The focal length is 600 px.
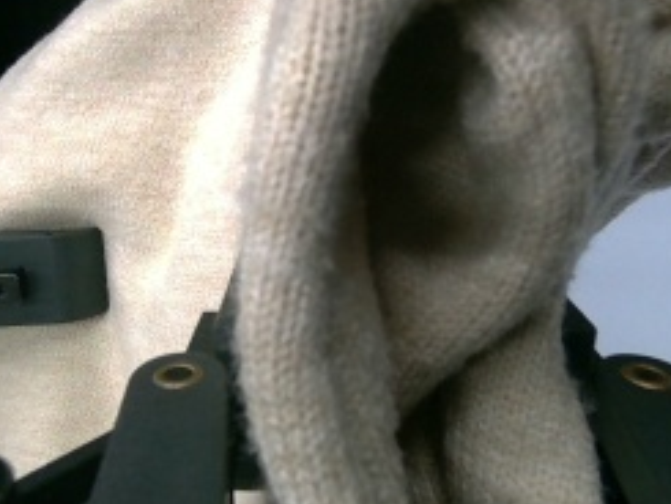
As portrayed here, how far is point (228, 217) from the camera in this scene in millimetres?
129

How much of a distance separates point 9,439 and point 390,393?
138mm

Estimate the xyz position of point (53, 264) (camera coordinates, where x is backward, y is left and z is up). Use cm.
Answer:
(-15.2, 7.3, -0.3)

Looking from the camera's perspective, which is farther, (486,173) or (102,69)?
(102,69)

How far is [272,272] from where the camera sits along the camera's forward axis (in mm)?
58

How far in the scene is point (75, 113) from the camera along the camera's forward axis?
0.476 ft

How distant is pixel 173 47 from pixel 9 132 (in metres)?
0.06

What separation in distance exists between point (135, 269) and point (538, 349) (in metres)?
0.11

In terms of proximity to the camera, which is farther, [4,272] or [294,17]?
[4,272]

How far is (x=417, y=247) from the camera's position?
0.222 feet

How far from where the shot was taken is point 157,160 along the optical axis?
14.2 centimetres

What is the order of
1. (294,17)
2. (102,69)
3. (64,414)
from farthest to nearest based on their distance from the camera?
1. (64,414)
2. (102,69)
3. (294,17)

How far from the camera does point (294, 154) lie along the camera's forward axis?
55 mm

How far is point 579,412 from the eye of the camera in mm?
67

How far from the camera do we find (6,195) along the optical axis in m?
0.16

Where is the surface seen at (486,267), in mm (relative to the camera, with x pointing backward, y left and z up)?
(-63, -16, -2)

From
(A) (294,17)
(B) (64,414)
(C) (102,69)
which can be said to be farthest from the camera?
(B) (64,414)

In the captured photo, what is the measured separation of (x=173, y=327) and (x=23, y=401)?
2.13 inches

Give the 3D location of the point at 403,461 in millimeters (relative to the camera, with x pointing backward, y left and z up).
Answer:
(-71, -8, -25)

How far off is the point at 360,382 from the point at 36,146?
0.12 meters

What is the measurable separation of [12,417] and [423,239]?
0.14 metres

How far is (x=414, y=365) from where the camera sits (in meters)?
0.07
